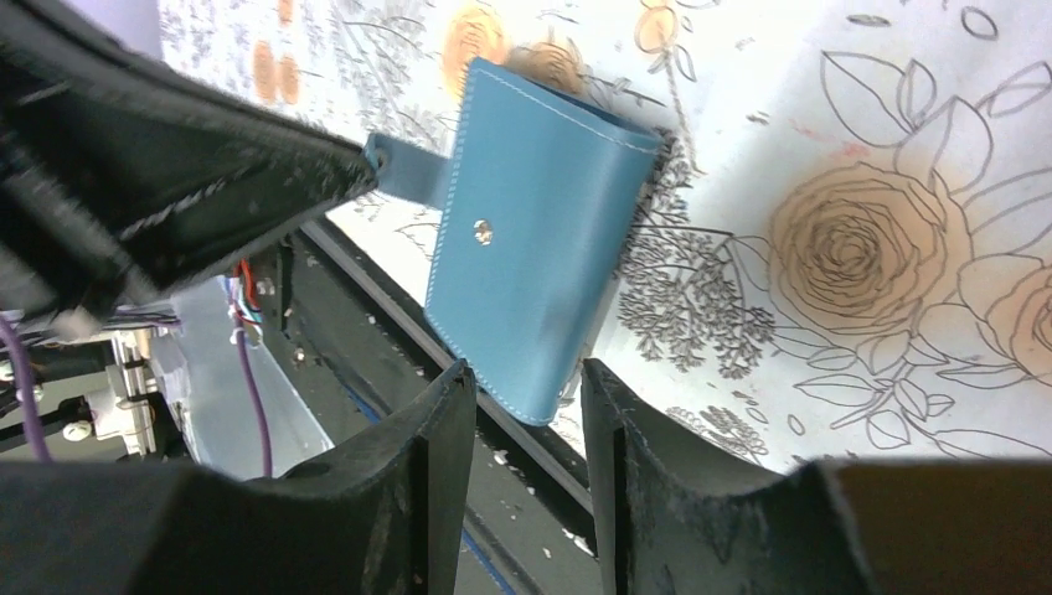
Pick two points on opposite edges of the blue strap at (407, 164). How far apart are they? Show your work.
Actual size ~ 2.0 cm
Opposite edges: (396, 197), (414, 146)
Size in pixels = sqrt((414 - 396)**2 + (197 - 146)**2) = 54 px
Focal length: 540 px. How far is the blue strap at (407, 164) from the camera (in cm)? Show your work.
Depth = focal length * actual size / size in pixels = 540 * 2.0 / 54 = 20.0 cm
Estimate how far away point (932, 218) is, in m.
0.11
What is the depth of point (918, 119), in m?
0.11
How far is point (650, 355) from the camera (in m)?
0.17
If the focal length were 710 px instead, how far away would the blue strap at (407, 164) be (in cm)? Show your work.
Depth = focal length * actual size / size in pixels = 710 * 2.0 / 54 = 26.3 cm
